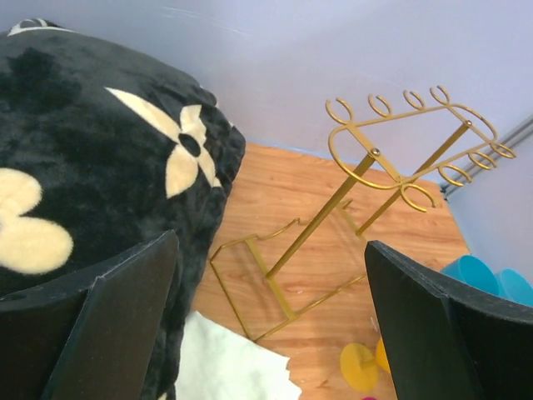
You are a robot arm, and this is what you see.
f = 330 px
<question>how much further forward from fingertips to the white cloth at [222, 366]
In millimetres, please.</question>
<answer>~32 mm</answer>
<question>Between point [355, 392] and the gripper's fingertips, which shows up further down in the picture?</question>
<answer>point [355, 392]</answer>
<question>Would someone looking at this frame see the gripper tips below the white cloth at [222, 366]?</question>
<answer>no</answer>
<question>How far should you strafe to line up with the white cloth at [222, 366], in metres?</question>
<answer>0.068 m left</answer>
